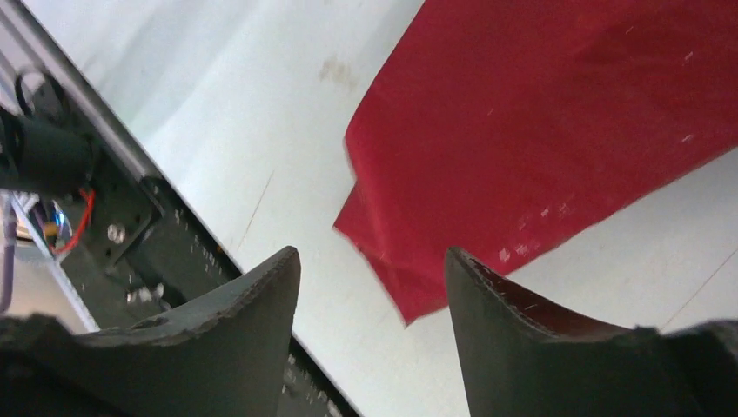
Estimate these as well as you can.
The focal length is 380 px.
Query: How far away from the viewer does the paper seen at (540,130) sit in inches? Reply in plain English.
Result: Measured from the camera, the paper seen at (540,130) is 8.4 inches away.
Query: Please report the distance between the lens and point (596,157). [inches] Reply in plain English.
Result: The z-distance from the camera to point (596,157) is 8.3 inches.
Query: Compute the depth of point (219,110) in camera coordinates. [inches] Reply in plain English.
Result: The range from the camera to point (219,110) is 12.5 inches.
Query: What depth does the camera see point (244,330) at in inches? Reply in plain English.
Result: The z-distance from the camera to point (244,330) is 3.5 inches.
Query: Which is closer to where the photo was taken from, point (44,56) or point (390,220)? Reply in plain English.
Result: Checking point (44,56) against point (390,220), the one with less depth is point (390,220).
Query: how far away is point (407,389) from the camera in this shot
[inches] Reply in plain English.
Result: From the viewpoint of this photo, point (407,389) is 9.9 inches away.
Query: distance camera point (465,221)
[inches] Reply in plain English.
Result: The distance from the camera to point (465,221) comes out to 8.7 inches.
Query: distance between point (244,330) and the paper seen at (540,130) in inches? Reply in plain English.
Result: The paper seen at (540,130) lies at a distance from point (244,330) of about 7.6 inches.
